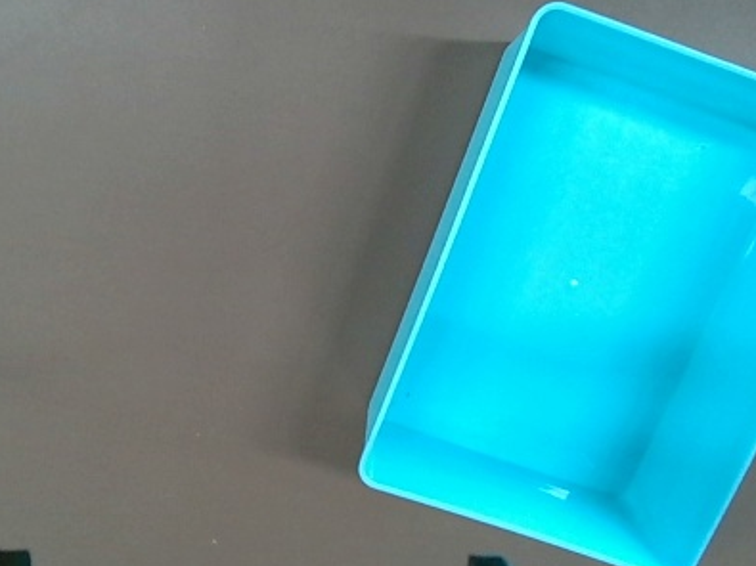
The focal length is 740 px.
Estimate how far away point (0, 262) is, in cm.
57.3
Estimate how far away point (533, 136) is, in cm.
53.6
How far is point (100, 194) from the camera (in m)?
0.558
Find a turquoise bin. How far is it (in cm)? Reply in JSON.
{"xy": [609, 303], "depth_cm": 56.2}
